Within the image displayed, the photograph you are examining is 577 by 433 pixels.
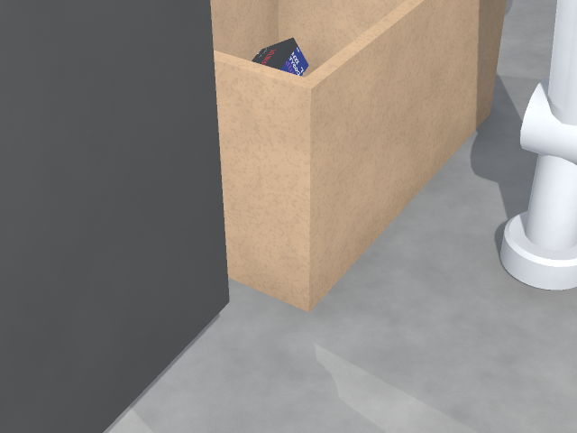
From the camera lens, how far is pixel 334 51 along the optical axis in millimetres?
1113

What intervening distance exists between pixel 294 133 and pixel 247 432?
0.228m

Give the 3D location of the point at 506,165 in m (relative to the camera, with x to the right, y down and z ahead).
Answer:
(0.233, -0.055, 0.964)

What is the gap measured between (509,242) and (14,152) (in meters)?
0.538

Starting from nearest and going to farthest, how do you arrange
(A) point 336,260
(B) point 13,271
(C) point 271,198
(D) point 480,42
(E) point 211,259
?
(B) point 13,271 < (E) point 211,259 < (C) point 271,198 < (A) point 336,260 < (D) point 480,42

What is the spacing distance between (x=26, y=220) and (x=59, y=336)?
7.3cm

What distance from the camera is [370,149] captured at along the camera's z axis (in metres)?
0.782

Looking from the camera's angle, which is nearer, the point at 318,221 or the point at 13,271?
the point at 13,271

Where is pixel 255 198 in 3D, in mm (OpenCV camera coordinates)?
(-27, -15, 745)

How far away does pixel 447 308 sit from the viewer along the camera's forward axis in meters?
0.786

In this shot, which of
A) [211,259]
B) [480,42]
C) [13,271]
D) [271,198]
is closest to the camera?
[13,271]

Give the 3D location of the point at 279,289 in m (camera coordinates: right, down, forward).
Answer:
(-0.008, 0.064, 0.790)

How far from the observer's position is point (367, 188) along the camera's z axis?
804 millimetres

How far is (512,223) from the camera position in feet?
2.709

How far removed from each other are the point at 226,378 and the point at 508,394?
0.731 feet

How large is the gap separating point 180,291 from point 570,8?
13.63 inches

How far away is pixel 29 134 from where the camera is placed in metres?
0.376

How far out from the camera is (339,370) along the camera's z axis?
729mm

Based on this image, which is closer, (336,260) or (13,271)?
(13,271)

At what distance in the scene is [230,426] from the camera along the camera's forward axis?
0.684 metres

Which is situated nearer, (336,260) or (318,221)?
(318,221)

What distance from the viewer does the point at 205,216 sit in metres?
0.524

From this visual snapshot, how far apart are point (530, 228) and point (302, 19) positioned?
451 millimetres
